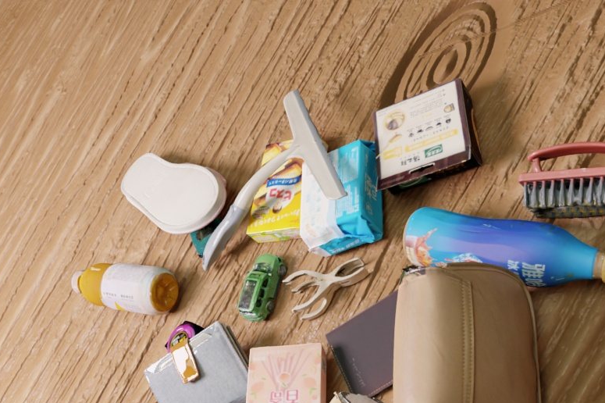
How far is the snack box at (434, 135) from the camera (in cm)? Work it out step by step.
Endpoints: (375, 152), (473, 119)
Real span ≈ 12.1 cm
Span in the image = sqrt((473 - 375)^2 + (152 - 119)^2) = 103 px
Focal length ≈ 720 px
Distance from the camera = focal length * real span / span in the image = 720 * 12.1 / 103 = 84.6 cm
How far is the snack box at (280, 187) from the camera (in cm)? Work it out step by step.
Endpoints: (277, 142), (272, 242)
Real span ≈ 13.2 cm
Span in the image = sqrt((277 - 272)^2 + (242 - 142)^2) = 100 px
Distance from the camera = focal length * real span / span in the image = 720 * 13.2 / 100 = 95.0 cm
